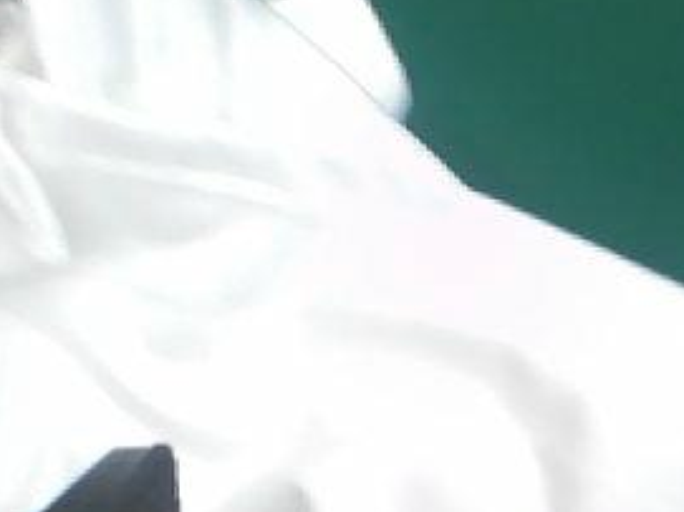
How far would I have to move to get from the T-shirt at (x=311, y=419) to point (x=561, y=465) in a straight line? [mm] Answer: 66 millimetres.
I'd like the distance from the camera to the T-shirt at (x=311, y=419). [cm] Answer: 32.3 centimetres.
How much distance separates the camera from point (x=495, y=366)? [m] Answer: 0.308 metres.
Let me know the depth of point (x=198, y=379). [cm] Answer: 33.1 centimetres.
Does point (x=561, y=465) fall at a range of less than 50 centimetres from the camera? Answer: Yes.
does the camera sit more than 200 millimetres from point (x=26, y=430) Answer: Yes.
